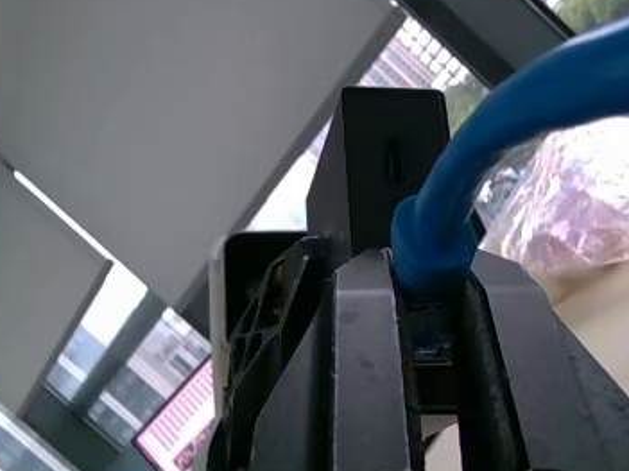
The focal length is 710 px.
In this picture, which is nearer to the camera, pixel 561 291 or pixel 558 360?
pixel 558 360

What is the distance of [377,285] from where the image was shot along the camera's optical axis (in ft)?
0.267

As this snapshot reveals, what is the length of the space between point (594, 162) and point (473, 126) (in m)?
0.533

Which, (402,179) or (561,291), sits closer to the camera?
(402,179)

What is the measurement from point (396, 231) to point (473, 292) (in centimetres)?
1.2

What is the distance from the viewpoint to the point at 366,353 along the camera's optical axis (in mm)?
69

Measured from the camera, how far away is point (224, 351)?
0.672ft

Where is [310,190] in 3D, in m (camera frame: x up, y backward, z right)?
(0.010, -0.157, -0.001)

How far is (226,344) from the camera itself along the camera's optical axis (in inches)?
8.01

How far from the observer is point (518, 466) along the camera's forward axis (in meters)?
0.059

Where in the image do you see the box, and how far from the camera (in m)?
[379, 171], 0.131 m

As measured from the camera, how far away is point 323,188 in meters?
0.147

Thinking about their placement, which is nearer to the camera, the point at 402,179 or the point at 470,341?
the point at 470,341

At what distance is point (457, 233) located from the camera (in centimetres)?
7.7

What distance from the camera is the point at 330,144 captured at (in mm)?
142

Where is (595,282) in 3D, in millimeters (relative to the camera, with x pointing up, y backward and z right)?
(-34, -502, 205)
